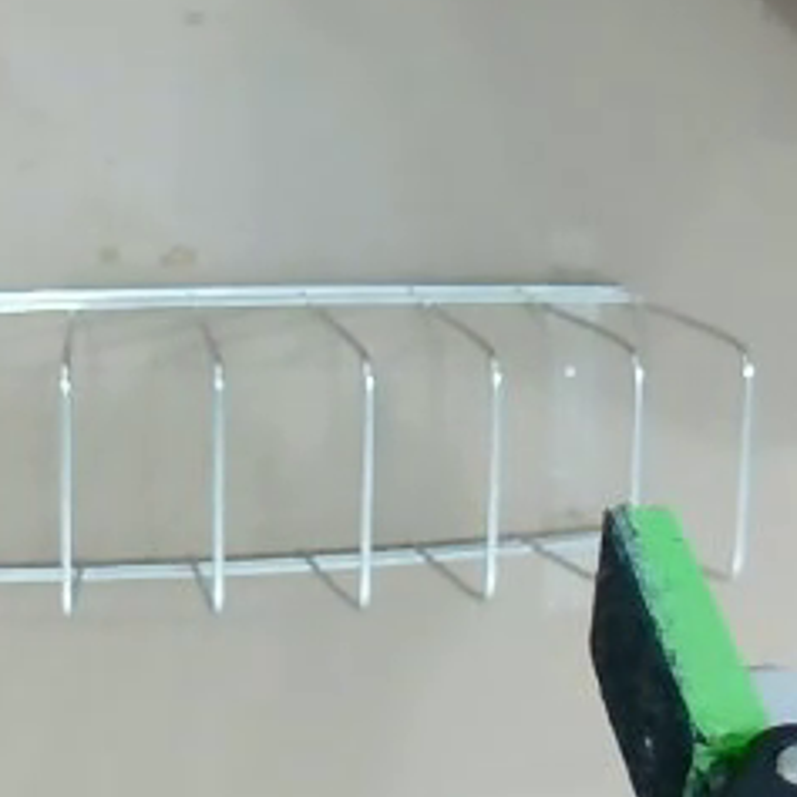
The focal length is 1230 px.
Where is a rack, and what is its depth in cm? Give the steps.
Pixel: (499, 334)
Opposite edges: (191, 286), (197, 586)
Apparent span = sqrt((197 - 191)**2 + (586 - 286)**2) = 300 px
True span ~ 9.9 cm
Distance = focal length * true span / apparent span = 1230 * 9.9 / 300 = 40.6 cm
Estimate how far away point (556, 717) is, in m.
0.42
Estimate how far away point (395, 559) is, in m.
0.40
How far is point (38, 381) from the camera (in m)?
0.39
